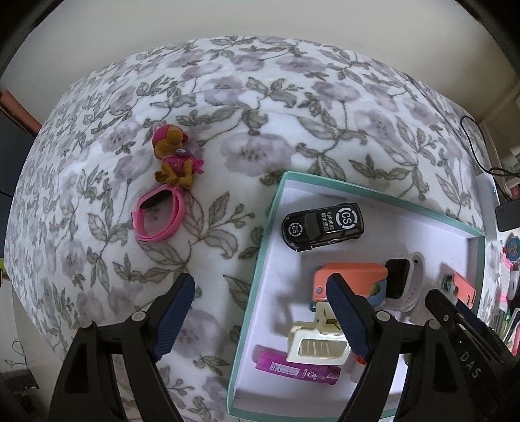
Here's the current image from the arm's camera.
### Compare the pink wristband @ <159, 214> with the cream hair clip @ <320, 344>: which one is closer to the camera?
the cream hair clip

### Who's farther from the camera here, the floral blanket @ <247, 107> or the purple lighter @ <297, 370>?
the floral blanket

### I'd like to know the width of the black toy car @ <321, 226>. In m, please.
0.031 m

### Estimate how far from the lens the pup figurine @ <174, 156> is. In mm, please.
185 mm

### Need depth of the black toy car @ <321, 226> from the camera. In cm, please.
15.4 cm

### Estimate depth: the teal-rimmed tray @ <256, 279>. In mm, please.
155 mm

